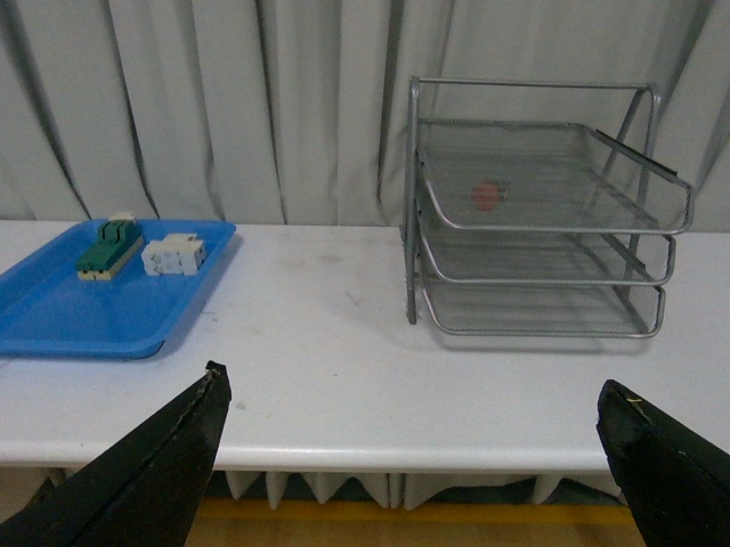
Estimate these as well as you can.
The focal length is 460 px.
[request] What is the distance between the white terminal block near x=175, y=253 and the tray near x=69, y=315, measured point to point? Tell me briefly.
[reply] 15 centimetres
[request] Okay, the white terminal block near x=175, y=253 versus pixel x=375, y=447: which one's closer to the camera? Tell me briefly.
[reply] I'd say pixel x=375, y=447.
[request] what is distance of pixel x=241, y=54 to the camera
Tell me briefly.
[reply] It's roughly 61 centimetres from the lens.
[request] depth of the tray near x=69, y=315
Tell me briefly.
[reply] 56 centimetres from the camera.
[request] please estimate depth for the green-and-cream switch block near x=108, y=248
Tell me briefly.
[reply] It's 64 centimetres away.
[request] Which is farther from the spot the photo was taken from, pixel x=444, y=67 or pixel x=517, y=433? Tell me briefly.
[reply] Pixel x=444, y=67 lies farther out.
